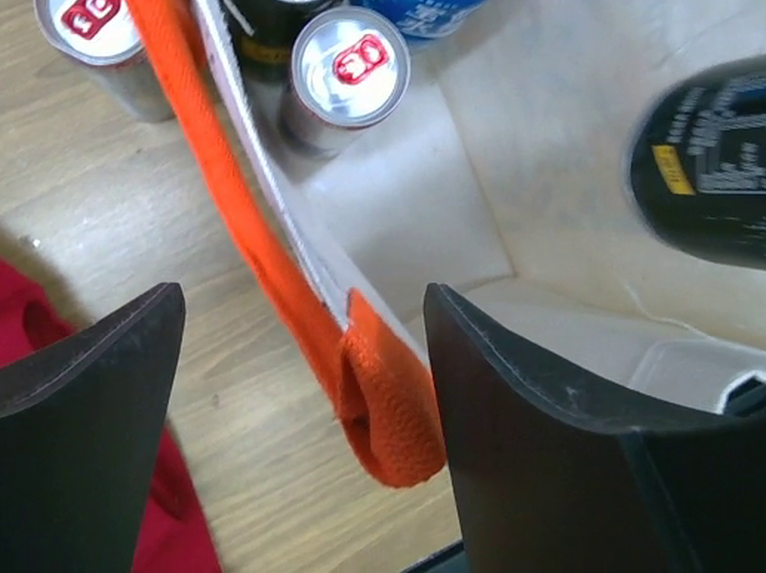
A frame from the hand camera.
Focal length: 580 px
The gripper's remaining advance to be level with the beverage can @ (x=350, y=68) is 5.1 inches.
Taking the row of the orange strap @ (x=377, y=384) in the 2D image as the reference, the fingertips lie above it.
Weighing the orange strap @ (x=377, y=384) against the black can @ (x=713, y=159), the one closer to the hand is the orange strap.
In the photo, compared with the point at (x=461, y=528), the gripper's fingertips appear higher.
